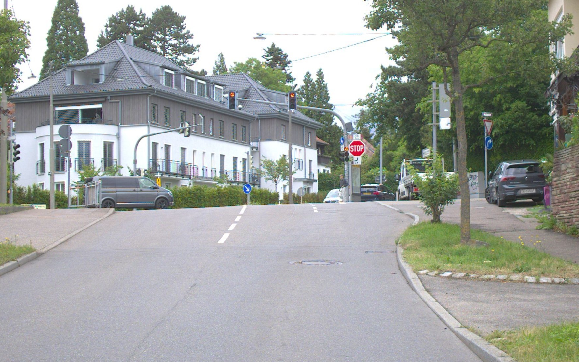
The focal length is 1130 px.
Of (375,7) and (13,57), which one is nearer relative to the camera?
(13,57)

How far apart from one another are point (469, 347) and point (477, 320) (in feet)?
4.93

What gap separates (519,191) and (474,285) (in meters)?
22.0

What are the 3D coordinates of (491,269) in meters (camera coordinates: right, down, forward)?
(2.62, 1.14, 14.67)

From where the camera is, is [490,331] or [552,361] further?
[490,331]

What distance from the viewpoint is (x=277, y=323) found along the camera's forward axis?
11.0m

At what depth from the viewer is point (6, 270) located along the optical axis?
649 inches

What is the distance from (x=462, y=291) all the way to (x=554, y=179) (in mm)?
16308

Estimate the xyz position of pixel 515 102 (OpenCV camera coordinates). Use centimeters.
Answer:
(1059, -367, 5278)

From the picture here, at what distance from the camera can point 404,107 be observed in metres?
69.1

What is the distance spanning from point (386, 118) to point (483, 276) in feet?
191

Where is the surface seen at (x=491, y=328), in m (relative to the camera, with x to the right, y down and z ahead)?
(1.89, 1.37, 10.57)

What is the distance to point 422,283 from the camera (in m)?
14.1

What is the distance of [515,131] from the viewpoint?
2073 inches

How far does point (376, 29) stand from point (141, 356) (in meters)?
11.5

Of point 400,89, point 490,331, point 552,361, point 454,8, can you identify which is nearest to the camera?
point 552,361

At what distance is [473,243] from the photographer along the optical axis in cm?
1852

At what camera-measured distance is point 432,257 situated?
16.8m

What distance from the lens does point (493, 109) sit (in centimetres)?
5368

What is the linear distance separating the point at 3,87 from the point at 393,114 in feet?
183

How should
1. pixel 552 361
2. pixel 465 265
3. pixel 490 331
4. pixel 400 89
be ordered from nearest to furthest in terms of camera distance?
pixel 552 361 → pixel 490 331 → pixel 465 265 → pixel 400 89

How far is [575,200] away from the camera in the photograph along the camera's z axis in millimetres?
23474

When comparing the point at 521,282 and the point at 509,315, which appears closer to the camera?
the point at 509,315
